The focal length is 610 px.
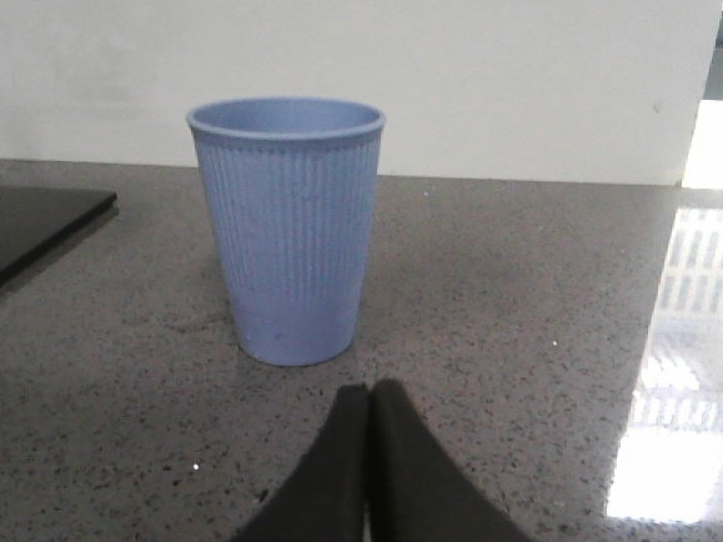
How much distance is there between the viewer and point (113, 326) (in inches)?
12.15

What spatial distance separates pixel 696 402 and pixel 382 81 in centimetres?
36.6

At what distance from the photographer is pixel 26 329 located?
306mm

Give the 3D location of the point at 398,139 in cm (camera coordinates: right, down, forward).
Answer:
(3.4, -11.8, 54.5)

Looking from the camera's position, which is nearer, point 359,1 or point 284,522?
point 284,522

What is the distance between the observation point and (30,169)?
0.552m

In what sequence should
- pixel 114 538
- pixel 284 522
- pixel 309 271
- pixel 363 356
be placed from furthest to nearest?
pixel 363 356 → pixel 309 271 → pixel 114 538 → pixel 284 522

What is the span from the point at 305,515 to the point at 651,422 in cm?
21.7

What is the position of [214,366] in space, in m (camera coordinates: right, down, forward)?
(-0.066, 0.043, 0.278)

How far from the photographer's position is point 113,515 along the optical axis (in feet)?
0.662

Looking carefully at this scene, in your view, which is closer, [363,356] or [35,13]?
[363,356]

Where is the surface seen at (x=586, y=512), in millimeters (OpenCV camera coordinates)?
(75, 81, 206)

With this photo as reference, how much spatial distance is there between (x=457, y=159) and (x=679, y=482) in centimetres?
37.5

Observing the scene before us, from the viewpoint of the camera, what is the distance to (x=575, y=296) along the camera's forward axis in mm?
347

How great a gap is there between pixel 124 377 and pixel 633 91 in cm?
45.2

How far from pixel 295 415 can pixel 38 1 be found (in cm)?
46.6

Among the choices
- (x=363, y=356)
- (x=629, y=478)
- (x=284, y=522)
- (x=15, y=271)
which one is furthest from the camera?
(x=15, y=271)

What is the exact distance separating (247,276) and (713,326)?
0.792 feet

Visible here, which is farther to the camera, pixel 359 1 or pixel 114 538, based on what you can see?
pixel 359 1

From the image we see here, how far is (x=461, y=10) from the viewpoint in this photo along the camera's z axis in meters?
0.495

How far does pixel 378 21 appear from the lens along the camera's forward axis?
506mm

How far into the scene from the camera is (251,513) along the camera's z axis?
0.202 m

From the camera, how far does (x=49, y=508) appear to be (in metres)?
0.204
